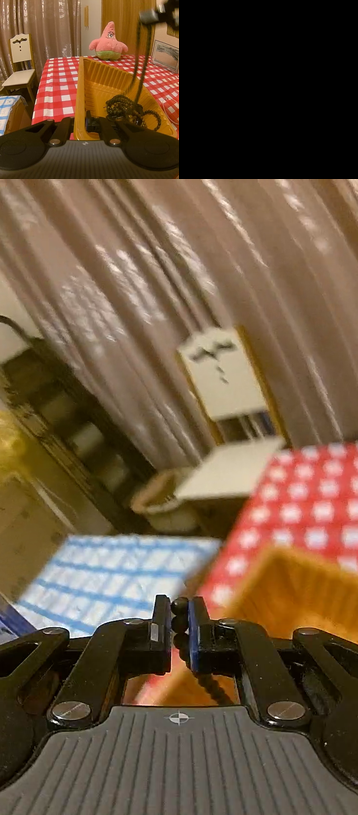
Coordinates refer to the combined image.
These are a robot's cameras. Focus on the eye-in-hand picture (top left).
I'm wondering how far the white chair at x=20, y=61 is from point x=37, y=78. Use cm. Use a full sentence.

Taking depth into account, point x=37, y=78 and the white chair at x=20, y=61 are 38.3 centimetres apart.

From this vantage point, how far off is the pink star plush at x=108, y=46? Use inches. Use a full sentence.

From where the picture was taken, the pink star plush at x=108, y=46 is about 21.1 inches away.

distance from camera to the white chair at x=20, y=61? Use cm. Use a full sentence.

The range from the camera to the white chair at x=20, y=61 is 123.5 centimetres.

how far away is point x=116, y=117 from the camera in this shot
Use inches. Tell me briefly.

Point x=116, y=117 sits 8.3 inches from the camera.

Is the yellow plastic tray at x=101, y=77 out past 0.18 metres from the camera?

yep

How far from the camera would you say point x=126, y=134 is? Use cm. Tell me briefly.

The distance between the lens and point x=126, y=134 is 6.8 centimetres.

